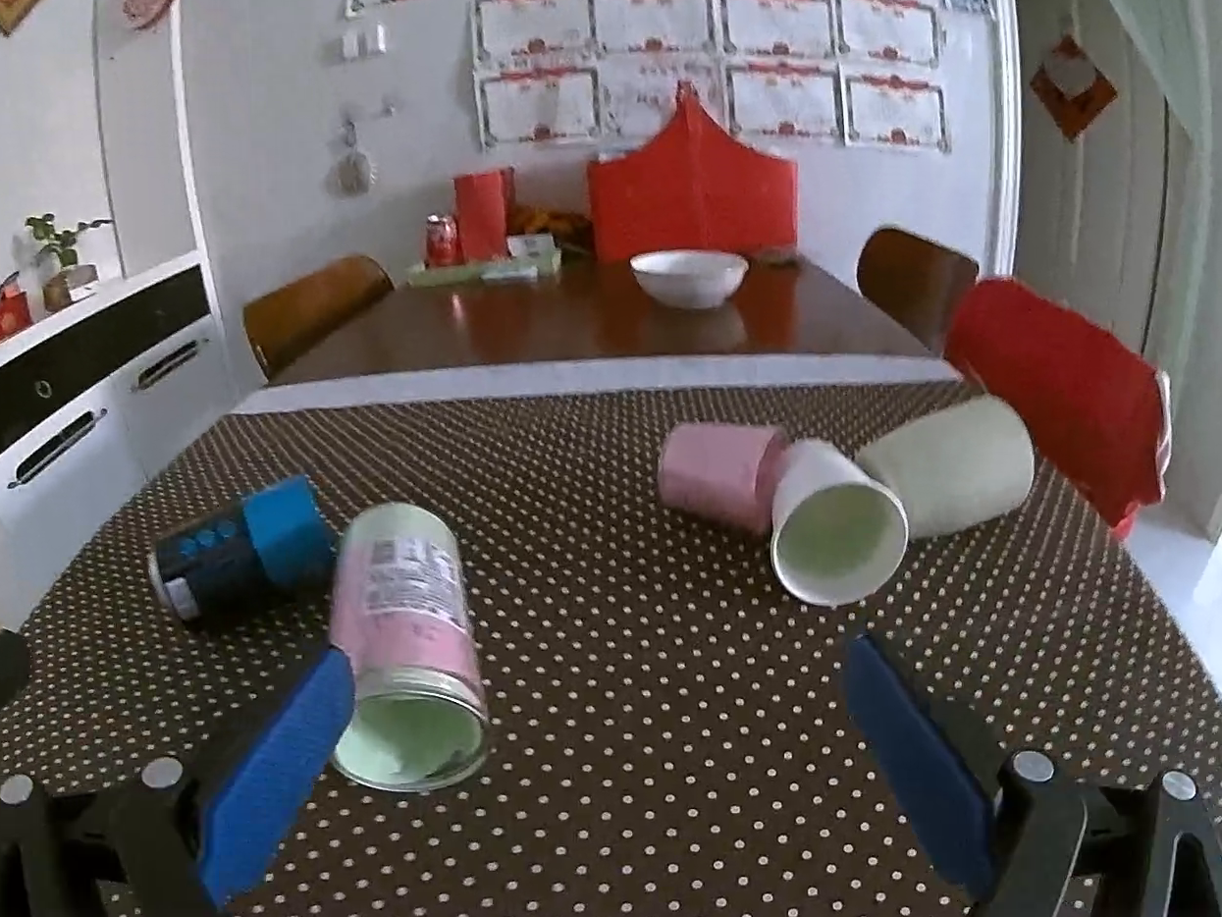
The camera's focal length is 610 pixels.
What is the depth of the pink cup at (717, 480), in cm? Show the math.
Real span ~ 6.0 cm
Edge pixels: (708, 519), (731, 424)
Apparent span = sqrt((731 - 708)**2 + (519 - 424)**2) = 98 px
Distance = focal length * real span / apparent span = 610 * 6.0 / 98 = 37.3 cm
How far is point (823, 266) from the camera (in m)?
1.336
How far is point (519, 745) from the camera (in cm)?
25.1
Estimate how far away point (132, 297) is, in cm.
110.7
